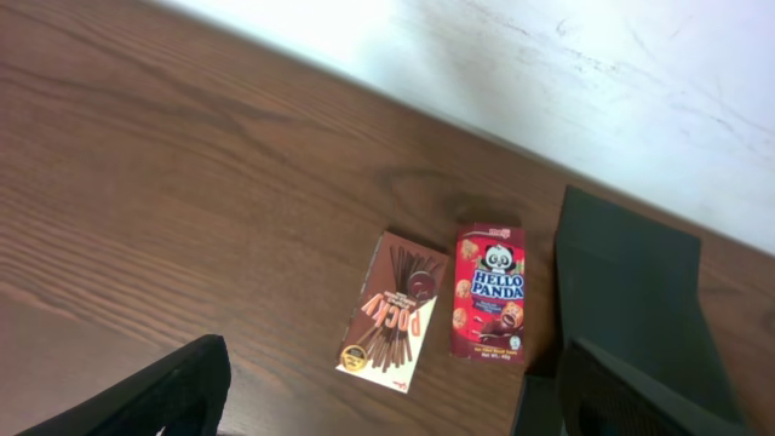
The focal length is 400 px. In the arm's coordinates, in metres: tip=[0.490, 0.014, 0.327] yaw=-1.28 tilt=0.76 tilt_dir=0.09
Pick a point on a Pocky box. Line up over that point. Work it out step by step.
Pocky box: at (392, 311)
Spot straight below the gripper: (328, 338)
Offset right in the image ~ 0.063 m
Offset up in the image ~ 0.028 m
Image right, in the arm's axes = (cos(yaw), sin(yaw)) = (cos(-1.28), sin(-1.28)) = (0.287, -0.958)
Image up, in the arm's axes = (-sin(yaw), cos(yaw)) = (0.958, 0.287)
Move = offset right * image right + offset up * image up = 0.063 * (0.287, -0.958) + 0.028 * (0.958, 0.287) = (0.045, -0.052) m
Goal = tip + move = (0.490, 0.014) + (0.045, -0.052) = (0.535, -0.038) m
Length of the move = sqrt(0.045**2 + (-0.052)**2) = 0.069 m
Lined up already (within 0.02 m)? 0.069 >= 0.02, so no
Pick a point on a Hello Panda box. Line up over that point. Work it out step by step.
Hello Panda box: at (489, 294)
Spot straight below the gripper: (328, 338)
Offset right in the image ~ 0.162 m
Offset up in the image ~ 0.046 m
Image right, in the arm's axes = (cos(yaw), sin(yaw)) = (cos(-1.28), sin(-1.28)) = (0.287, -0.958)
Image up, in the arm's axes = (-sin(yaw), cos(yaw)) = (0.958, 0.287)
Move = offset right * image right + offset up * image up = 0.162 * (0.287, -0.958) + 0.046 * (0.958, 0.287) = (0.091, -0.142) m
Goal = tip + move = (0.490, 0.014) + (0.091, -0.142) = (0.581, -0.128) m
Length of the move = sqrt(0.091**2 + (-0.142)**2) = 0.169 m
Lined up already (within 0.02 m)? 0.169 >= 0.02, so no
